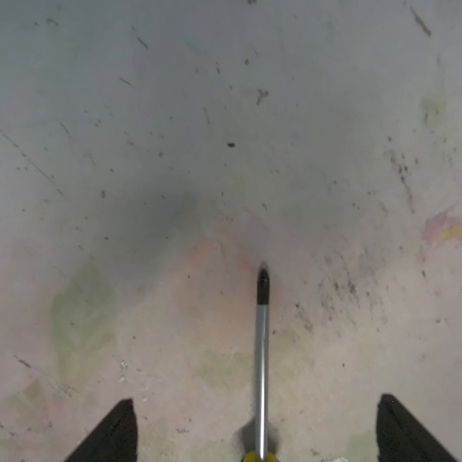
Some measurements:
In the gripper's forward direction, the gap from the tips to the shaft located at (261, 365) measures 3.4 cm.
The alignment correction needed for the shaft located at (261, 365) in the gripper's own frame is 0.7 cm to the right and 2.2 cm down.
